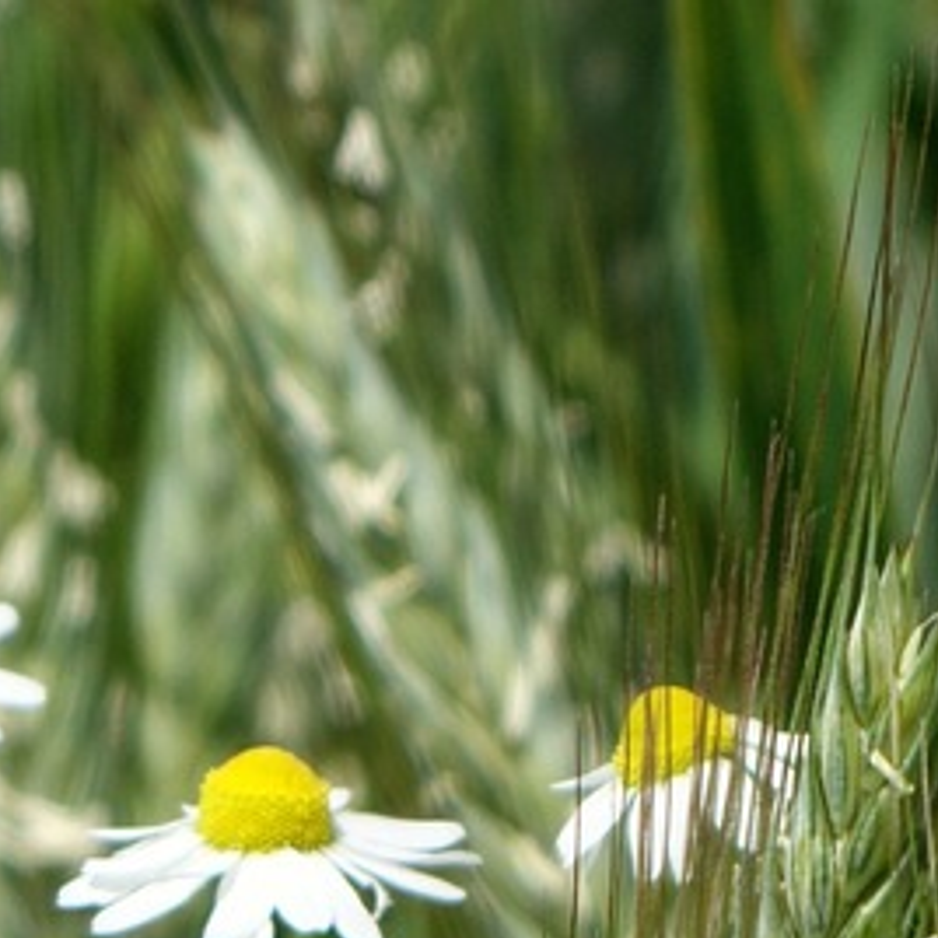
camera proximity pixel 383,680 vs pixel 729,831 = pixel 729,831
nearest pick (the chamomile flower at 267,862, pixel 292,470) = chamomile flower at 267,862
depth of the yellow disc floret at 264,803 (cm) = 27
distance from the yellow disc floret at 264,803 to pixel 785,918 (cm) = 4
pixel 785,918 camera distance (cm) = 25
